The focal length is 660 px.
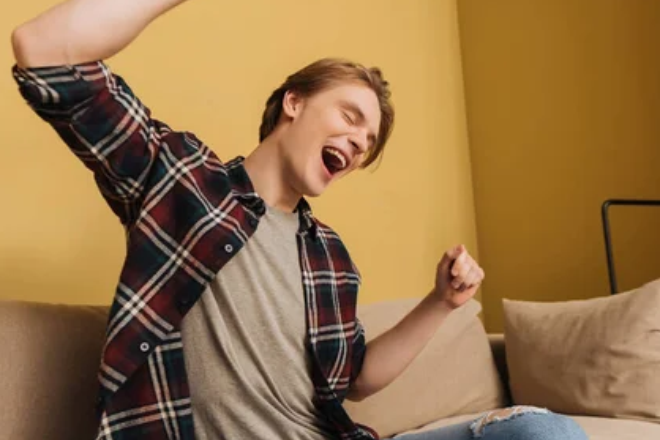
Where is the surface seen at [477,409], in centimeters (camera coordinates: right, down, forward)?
(40, 51, 179)

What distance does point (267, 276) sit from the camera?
105 cm

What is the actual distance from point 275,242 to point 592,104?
1.75 metres

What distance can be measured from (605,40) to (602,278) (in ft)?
2.84

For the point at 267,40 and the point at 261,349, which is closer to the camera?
the point at 261,349

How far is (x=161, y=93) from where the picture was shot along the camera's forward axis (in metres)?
1.78

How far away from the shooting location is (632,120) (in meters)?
2.30

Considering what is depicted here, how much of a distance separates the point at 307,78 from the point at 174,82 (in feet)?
2.32

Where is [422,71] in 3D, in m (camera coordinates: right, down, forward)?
(0.37, -0.60, 2.66)

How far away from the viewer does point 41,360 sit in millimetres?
1096

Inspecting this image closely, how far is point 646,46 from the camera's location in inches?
88.9

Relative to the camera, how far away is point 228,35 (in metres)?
1.98

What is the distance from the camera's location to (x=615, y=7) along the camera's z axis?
7.71 ft

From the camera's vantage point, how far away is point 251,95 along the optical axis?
203 centimetres

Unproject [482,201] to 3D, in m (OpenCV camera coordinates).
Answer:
(0.65, -0.08, 2.79)

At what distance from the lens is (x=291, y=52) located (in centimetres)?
216

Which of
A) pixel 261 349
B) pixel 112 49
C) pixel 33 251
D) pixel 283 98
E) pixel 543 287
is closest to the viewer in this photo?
pixel 112 49

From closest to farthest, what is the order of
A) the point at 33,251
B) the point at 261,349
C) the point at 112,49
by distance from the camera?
the point at 112,49 < the point at 261,349 < the point at 33,251

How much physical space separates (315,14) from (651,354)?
4.85 ft

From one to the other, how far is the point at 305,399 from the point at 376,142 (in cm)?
54

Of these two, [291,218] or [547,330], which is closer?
[291,218]

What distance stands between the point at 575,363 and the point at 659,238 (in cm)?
80

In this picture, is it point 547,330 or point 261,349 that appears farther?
point 547,330
